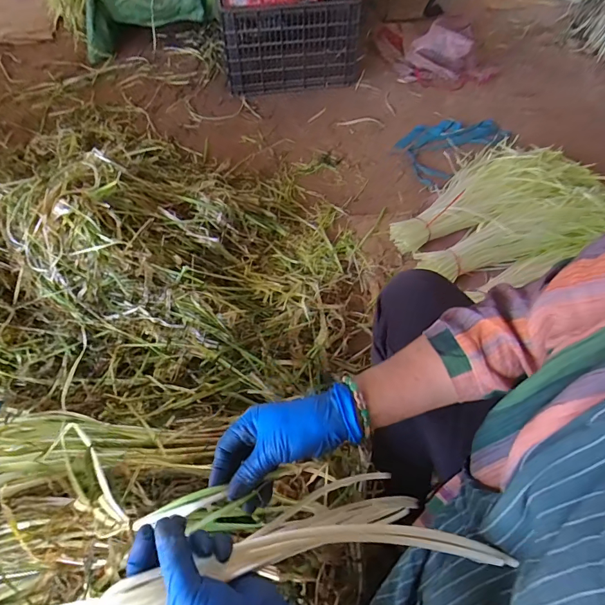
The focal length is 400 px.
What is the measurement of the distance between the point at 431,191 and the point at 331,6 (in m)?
0.71

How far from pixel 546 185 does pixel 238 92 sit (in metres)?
1.07

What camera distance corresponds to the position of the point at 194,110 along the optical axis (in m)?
1.41

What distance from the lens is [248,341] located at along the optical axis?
806 mm

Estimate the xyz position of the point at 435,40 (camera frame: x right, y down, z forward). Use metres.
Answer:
(0.506, -0.997, 1.534)

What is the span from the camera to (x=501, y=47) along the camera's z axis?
5.549ft

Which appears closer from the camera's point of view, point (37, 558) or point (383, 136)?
point (37, 558)

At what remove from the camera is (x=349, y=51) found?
4.850 ft

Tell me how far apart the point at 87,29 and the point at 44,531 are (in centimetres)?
182.7

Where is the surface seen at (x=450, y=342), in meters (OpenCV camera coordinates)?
(0.140, 0.038, 0.381)

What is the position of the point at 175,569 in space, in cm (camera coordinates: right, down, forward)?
(-8.5, 17.9, 26.9)

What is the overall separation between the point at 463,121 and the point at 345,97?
43.1 centimetres

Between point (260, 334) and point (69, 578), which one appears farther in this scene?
point (260, 334)

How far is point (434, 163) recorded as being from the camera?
1.26m

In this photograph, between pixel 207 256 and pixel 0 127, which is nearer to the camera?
pixel 207 256

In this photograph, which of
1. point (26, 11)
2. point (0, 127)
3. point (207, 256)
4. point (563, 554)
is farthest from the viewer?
point (26, 11)

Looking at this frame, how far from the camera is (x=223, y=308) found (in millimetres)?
842

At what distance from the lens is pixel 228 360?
77.5 cm

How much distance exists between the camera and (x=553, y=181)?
3.536 feet

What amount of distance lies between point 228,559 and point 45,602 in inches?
10.17

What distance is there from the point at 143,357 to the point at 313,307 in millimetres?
380

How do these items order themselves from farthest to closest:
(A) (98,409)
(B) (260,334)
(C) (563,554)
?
(B) (260,334), (A) (98,409), (C) (563,554)

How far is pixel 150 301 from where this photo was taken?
0.87 metres
